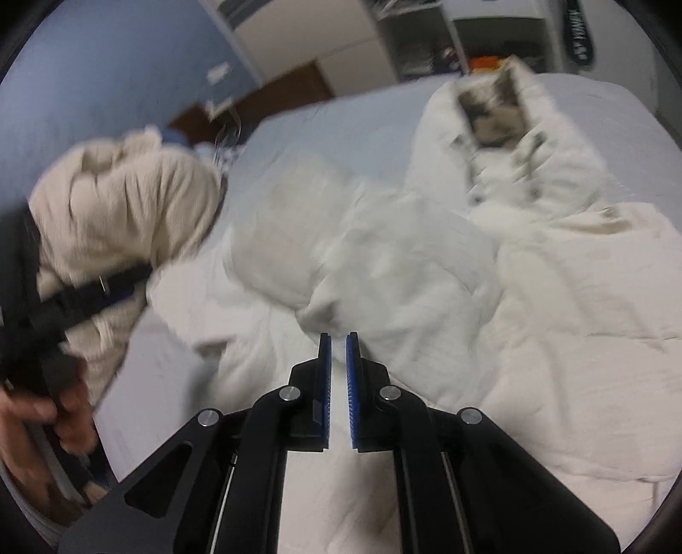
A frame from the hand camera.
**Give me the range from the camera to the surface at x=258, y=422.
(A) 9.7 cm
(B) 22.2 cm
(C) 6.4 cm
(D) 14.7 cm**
(C) 6.4 cm

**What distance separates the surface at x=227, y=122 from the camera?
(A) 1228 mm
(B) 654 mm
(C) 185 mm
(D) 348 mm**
(A) 1228 mm

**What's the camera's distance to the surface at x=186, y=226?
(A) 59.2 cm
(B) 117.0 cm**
(A) 59.2 cm

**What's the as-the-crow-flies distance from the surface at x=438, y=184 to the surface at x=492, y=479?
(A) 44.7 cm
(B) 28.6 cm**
(B) 28.6 cm

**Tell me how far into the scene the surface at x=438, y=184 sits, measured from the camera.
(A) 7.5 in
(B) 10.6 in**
(B) 10.6 in

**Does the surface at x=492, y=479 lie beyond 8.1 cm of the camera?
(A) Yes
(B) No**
(B) No

